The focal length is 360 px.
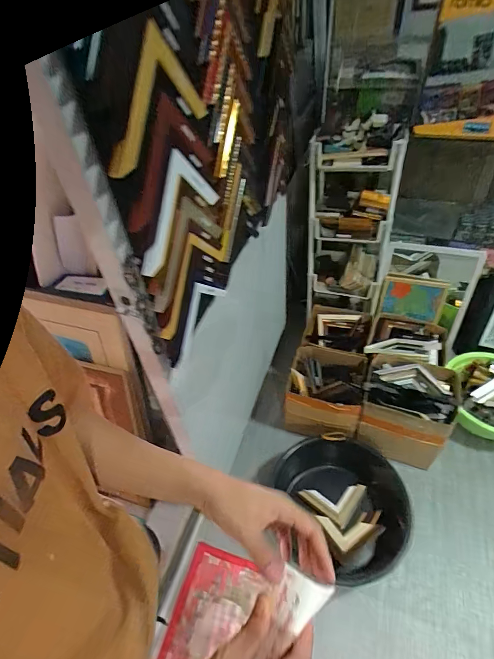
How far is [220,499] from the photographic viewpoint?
395 mm

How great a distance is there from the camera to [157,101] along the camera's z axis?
52.3 centimetres

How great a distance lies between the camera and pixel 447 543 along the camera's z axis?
1.28 metres

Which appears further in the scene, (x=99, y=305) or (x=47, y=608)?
(x=99, y=305)

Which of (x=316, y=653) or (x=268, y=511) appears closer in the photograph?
(x=268, y=511)

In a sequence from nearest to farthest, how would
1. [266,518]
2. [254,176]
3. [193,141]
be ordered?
[266,518] < [193,141] < [254,176]

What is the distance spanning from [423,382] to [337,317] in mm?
477

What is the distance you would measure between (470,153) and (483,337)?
105.6cm

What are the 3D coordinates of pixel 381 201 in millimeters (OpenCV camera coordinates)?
(519, -494, 1411)

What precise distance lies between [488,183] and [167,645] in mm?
2690

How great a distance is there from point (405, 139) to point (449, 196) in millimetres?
1442

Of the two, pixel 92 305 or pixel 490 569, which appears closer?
pixel 92 305

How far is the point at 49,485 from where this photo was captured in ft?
1.09

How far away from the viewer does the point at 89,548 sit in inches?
15.76

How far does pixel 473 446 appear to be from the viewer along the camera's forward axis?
1.48 m

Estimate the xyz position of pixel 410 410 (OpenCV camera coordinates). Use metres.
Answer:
(0.576, 0.285, 1.285)

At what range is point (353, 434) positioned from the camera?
4.851ft

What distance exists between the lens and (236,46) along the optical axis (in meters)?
0.74

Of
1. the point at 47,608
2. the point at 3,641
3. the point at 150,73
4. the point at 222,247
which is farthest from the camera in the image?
the point at 222,247

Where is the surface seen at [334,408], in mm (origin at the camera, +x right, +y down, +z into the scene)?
(325, 295, 1356)

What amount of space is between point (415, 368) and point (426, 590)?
0.74 metres

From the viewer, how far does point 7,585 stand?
258mm

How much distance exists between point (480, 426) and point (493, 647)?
2.205 feet
